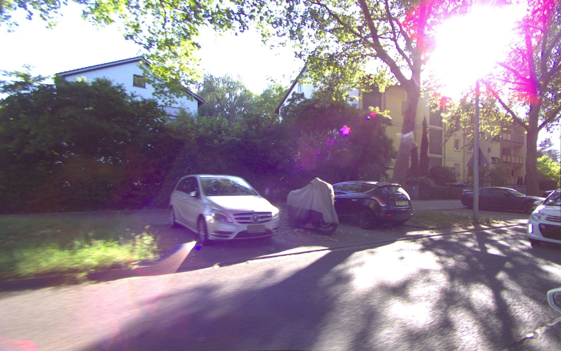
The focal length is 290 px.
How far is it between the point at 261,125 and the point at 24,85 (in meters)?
9.92

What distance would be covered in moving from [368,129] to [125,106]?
40.3 ft

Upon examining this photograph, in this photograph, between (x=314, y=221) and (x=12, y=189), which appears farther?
(x=12, y=189)

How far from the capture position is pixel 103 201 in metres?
11.9

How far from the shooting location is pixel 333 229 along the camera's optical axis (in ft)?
27.1

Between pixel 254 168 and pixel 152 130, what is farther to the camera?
pixel 254 168

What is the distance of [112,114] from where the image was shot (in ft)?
39.9

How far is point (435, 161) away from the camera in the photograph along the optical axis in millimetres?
25358

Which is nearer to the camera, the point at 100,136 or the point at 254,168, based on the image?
the point at 100,136

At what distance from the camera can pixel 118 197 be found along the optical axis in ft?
38.7

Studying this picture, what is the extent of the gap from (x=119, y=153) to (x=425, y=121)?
2680 cm

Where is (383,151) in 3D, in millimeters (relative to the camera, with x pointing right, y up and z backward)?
(6355, 1614, -18150)

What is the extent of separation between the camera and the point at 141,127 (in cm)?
1221

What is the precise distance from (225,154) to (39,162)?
723 cm

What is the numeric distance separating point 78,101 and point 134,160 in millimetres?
3069

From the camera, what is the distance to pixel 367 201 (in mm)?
8944

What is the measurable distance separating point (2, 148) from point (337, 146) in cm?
1294

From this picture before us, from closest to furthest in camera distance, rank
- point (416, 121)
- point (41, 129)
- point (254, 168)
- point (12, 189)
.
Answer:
point (12, 189), point (41, 129), point (254, 168), point (416, 121)

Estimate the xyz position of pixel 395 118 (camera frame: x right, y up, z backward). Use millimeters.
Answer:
(11114, 5632, -28298)

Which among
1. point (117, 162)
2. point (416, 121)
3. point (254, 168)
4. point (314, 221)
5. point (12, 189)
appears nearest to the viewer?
point (314, 221)

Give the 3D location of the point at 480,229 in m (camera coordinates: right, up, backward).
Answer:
(6.33, -1.58, -9.22)

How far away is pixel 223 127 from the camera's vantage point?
639 inches

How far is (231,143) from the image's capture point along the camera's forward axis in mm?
14125
